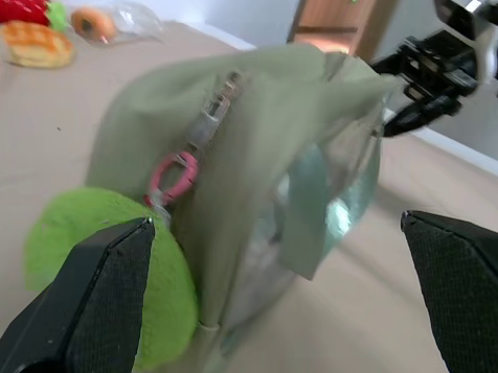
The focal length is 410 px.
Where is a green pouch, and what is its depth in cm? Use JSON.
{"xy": [318, 127], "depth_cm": 18.1}
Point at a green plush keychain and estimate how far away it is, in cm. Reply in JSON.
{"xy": [78, 212], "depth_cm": 15.9}
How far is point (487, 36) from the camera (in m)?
0.324
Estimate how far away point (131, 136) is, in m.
0.177
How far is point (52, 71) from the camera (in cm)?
51.6
